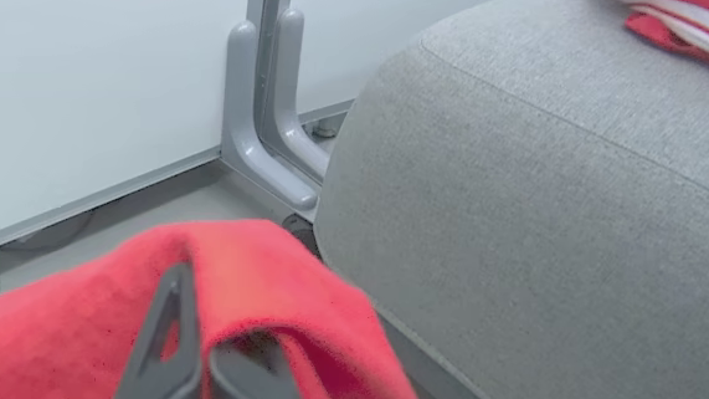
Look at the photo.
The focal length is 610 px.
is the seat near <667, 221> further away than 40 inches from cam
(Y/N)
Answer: N
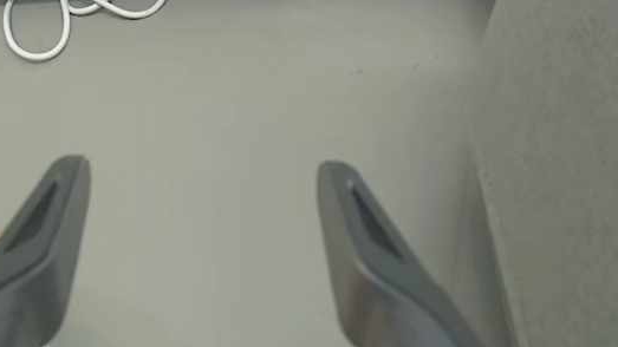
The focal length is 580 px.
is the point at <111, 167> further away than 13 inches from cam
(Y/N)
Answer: Y
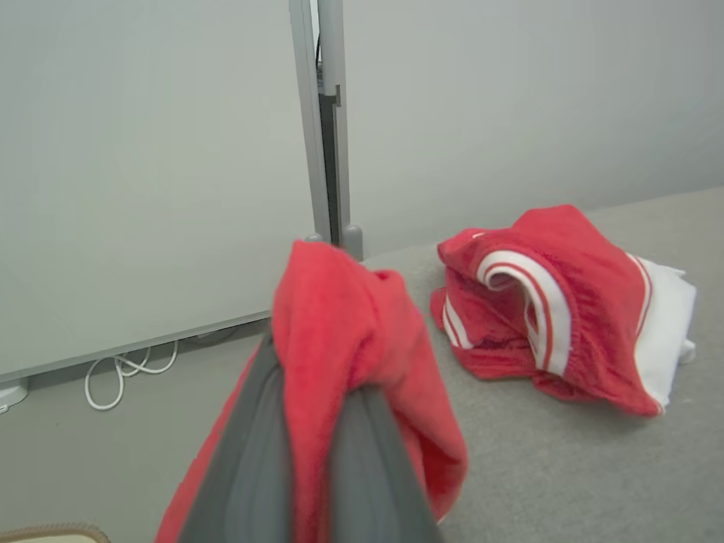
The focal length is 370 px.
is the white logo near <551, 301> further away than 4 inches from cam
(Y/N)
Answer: Y
